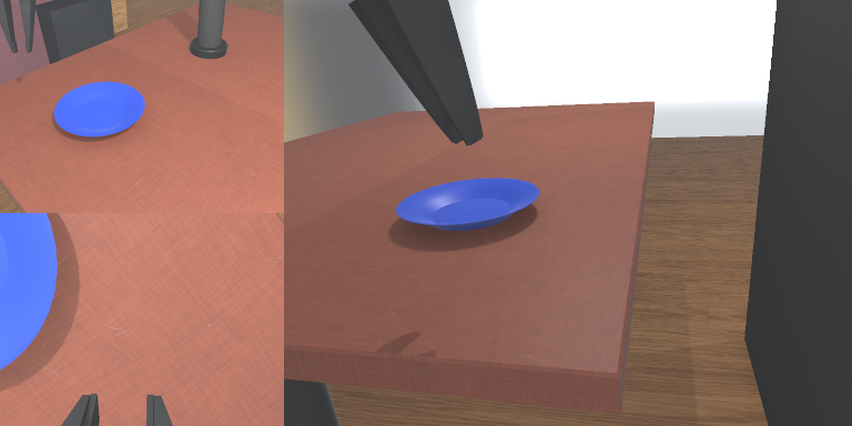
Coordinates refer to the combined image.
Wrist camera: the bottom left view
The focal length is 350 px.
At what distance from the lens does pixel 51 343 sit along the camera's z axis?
23.5cm

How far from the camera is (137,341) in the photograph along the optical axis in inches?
9.32

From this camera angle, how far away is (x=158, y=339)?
0.237m

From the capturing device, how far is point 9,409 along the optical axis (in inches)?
9.62

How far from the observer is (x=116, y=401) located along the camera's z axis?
245 mm

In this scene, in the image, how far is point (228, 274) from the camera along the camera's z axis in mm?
229

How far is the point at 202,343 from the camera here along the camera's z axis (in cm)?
23.8
